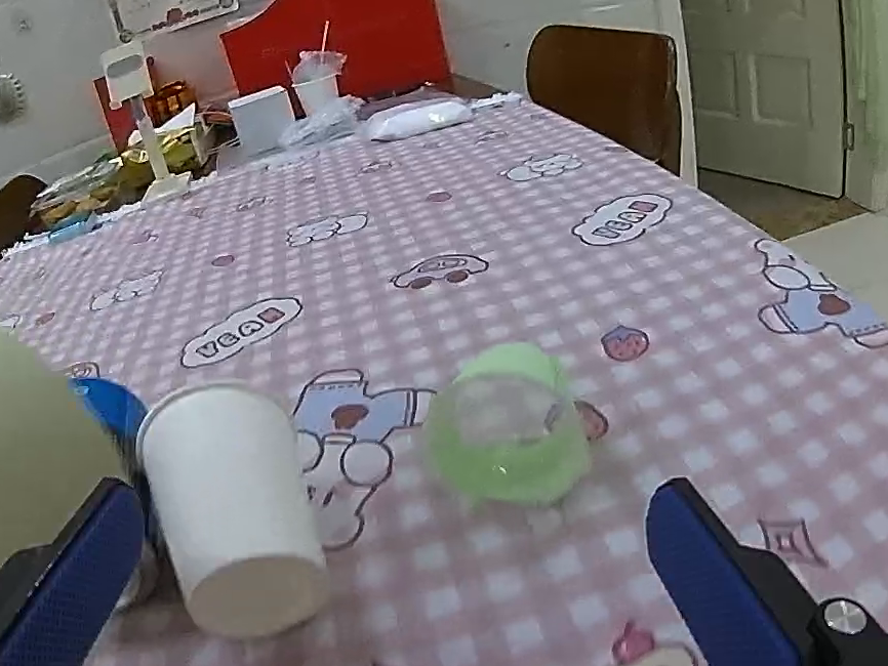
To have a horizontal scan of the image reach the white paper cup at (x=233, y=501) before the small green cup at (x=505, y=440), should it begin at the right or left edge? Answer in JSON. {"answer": "left"}
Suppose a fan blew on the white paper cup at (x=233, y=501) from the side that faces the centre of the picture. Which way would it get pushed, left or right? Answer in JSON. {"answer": "left"}
